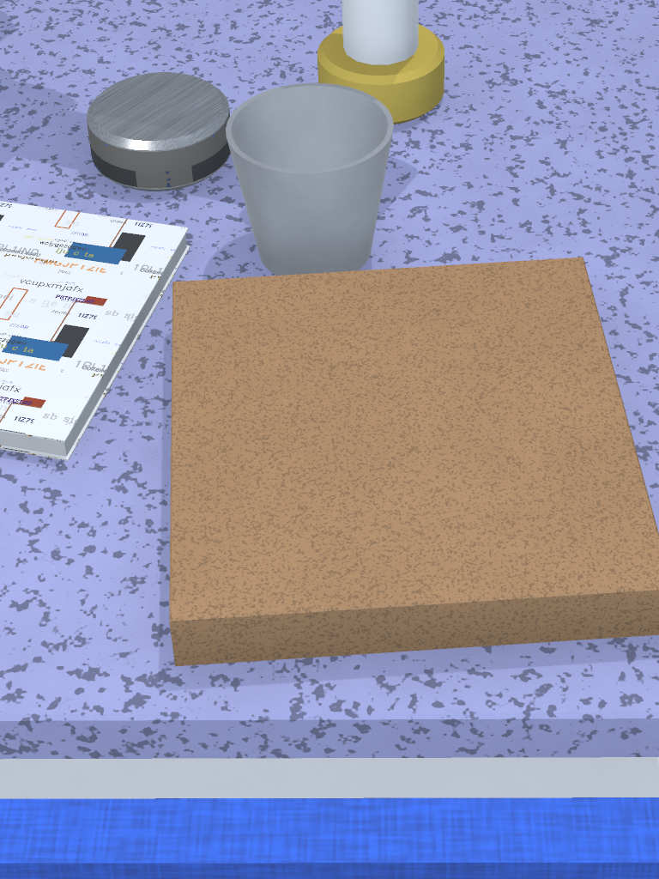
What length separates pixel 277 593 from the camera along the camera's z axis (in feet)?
2.610

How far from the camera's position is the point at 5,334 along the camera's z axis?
96.5cm

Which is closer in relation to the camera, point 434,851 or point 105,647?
point 434,851

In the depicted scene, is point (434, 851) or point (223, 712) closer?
point (434, 851)

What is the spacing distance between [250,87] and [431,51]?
0.121 m

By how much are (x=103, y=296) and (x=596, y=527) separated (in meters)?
0.316

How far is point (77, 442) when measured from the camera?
36.15 inches

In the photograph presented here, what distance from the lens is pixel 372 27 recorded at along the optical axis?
1.101 metres

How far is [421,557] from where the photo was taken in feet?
2.654

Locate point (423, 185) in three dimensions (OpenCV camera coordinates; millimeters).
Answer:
(55, -149, 1080)

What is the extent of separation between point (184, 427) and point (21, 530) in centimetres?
9.2

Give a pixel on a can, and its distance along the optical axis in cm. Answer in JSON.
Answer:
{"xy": [159, 131], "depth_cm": 106.8}

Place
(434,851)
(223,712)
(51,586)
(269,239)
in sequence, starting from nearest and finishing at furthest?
(434,851)
(223,712)
(51,586)
(269,239)

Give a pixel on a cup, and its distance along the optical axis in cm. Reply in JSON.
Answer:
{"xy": [311, 202], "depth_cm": 96.4}

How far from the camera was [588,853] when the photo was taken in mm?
460

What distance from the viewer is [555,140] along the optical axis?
43.79 inches

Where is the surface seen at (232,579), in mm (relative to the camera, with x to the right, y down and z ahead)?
(-42, 61, 802)

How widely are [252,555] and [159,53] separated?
0.503 metres

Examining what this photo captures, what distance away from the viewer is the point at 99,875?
1.529 feet
